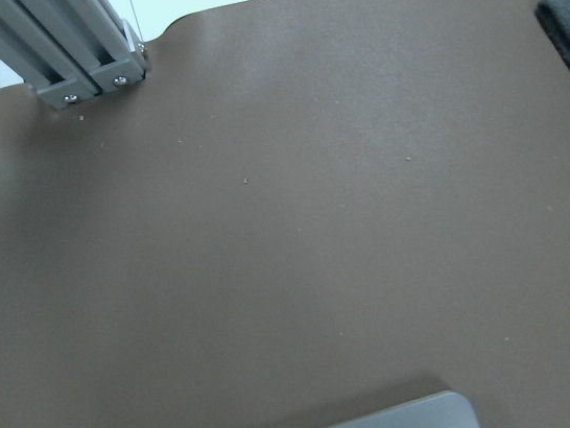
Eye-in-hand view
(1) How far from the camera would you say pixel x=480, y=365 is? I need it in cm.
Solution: Its depth is about 25.2 cm.
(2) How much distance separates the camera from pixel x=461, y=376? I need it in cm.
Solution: 25.1 cm.
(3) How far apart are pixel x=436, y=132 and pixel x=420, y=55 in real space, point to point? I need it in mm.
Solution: ~54 mm
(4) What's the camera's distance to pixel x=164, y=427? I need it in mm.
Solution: Roughly 263 mm.
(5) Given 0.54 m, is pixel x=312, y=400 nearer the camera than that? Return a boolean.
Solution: true
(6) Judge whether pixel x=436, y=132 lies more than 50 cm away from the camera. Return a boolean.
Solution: false
